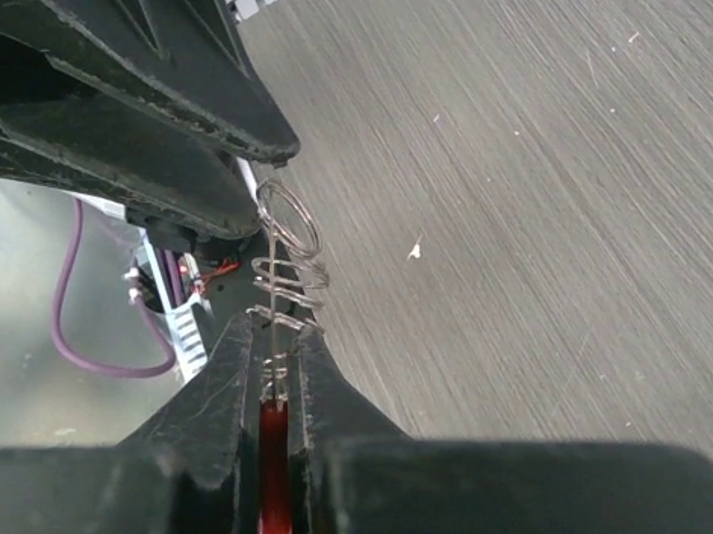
How distant is the surface at <662, 433> from the surface at <203, 88> in centimeters? Format: JSON Answer: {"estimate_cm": 41.5}
What is the depth value of the surface at <662, 433> in centimeters? Format: JSON Answer: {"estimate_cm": 45.6}
Can you tell how far the surface at <377, 318> is from the camera in centimeters? Format: JSON Answer: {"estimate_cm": 53.5}
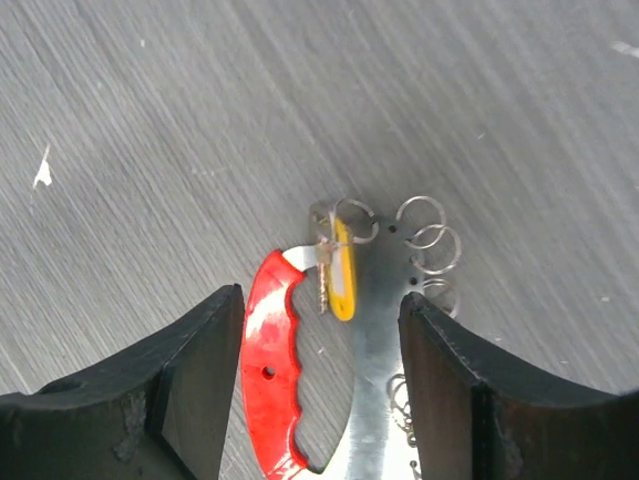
How distant is the surface at <240, 44> from the surface at <470, 20> in centimeters? Format: JSON Answer: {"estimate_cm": 10.9}
What is the depth value of the surface at <40, 379> in centimeters? Format: JSON Answer: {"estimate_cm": 25.1}
Can you tell how far the surface at <286, 354> is from the camera in centimeters? Format: JSON Answer: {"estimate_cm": 23.4}
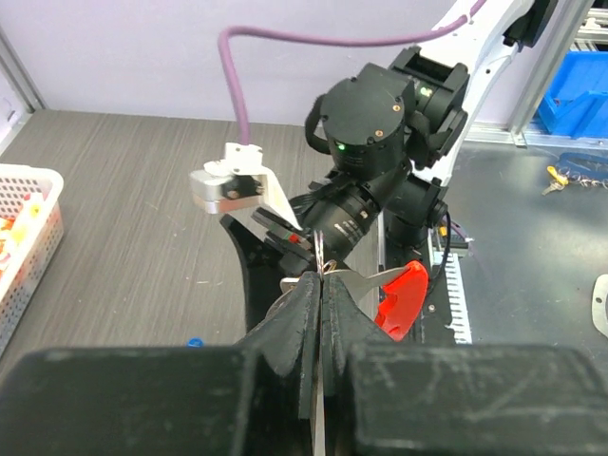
How distant is the surface at <444, 81> from the surface at <556, 149> in centimeters? Format: JSON Answer: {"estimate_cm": 61.5}
What is the depth value of the surface at <394, 161> in centimeters? Format: JSON Answer: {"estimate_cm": 29.1}
Can you tell how far the surface at <556, 149> is from the camera in centimeters? Format: JSON Answer: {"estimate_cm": 80.7}
